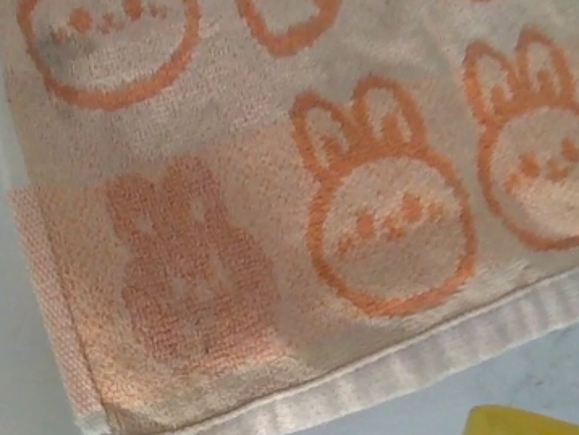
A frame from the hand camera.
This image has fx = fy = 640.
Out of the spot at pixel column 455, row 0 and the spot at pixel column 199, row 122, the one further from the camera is the spot at pixel column 455, row 0.
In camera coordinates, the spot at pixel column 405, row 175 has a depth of 0.194m.
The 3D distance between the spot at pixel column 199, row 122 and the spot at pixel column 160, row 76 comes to 0.017m.
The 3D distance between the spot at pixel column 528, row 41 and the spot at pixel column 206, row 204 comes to 0.122m.
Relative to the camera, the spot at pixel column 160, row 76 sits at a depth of 0.177m.
